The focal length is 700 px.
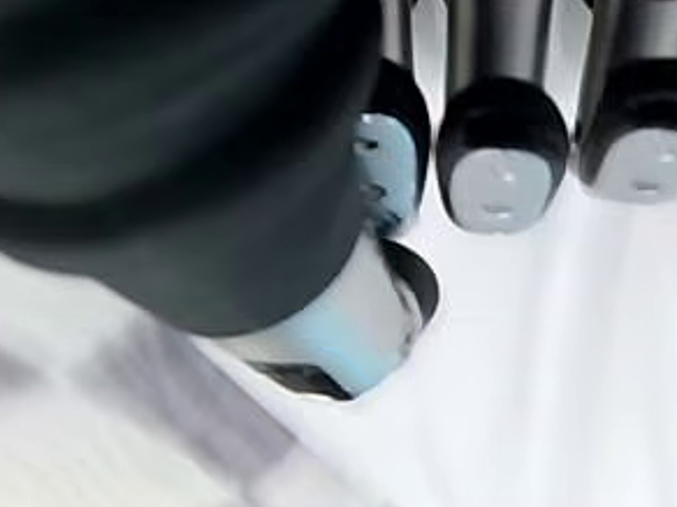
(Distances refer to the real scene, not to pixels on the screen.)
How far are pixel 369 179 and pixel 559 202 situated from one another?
0.346 feet

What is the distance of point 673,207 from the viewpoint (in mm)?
166

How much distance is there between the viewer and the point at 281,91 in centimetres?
6.5

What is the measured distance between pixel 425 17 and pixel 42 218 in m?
0.097

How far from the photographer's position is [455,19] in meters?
0.101

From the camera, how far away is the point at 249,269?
0.256 feet

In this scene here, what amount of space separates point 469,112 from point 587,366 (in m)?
0.149

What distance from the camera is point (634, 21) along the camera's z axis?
85 mm

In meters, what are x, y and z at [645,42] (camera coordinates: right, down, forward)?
(0.039, -0.027, 0.086)

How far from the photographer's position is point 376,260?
0.347 feet

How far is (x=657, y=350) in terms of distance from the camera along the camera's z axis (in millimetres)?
197

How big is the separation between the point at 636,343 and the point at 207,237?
165 millimetres

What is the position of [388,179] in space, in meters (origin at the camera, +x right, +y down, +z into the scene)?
(0.007, -0.010, 0.094)

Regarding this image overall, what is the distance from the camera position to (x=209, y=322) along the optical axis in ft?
0.328

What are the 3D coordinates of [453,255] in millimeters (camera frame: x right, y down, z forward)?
(36, 1, 215)

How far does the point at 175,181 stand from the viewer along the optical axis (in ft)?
0.218
